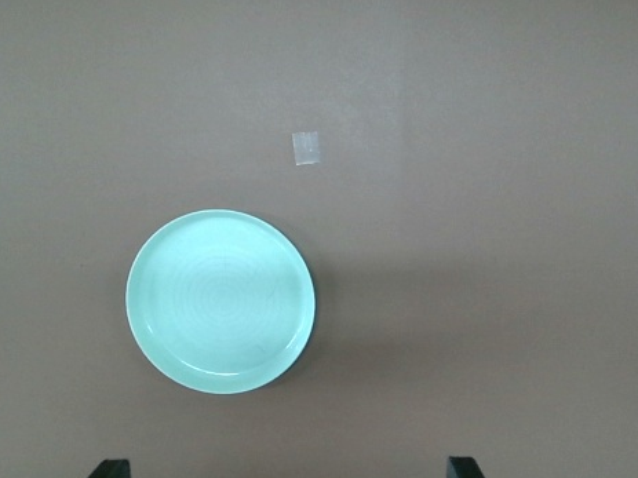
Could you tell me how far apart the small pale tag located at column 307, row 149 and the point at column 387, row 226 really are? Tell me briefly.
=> Somewhere around 0.108 m.
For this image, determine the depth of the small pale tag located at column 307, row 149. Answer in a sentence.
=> I'd say 0.519 m.
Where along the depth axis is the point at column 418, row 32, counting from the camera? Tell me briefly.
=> Close to 0.506 m.
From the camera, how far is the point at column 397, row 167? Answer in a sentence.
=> The point at column 397, row 167 sits about 0.520 m away.
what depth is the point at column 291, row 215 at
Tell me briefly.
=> Estimated at 0.526 m.
